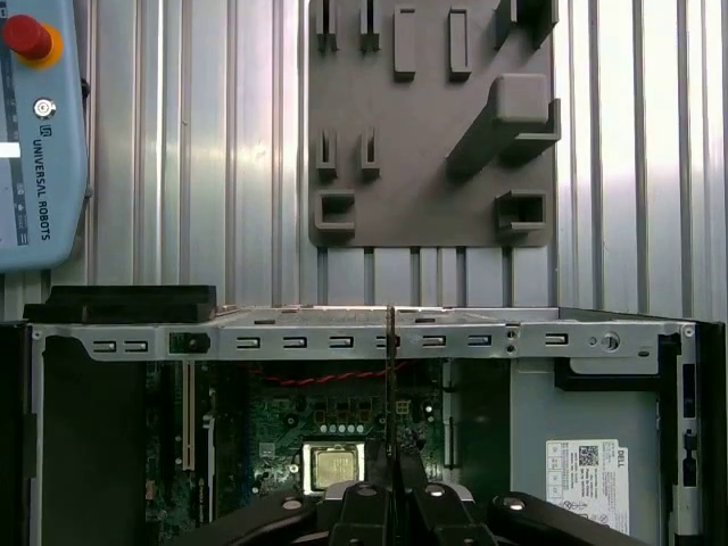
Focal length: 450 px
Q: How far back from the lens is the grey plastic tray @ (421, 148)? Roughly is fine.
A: Close to 0.38 m.
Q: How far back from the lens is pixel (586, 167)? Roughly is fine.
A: Close to 0.39 m.
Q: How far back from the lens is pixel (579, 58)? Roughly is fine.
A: Close to 0.39 m.
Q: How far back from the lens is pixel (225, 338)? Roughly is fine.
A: Close to 0.21 m.
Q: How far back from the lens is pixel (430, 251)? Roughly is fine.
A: Close to 0.38 m.
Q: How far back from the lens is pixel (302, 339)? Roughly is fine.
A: Close to 0.21 m.
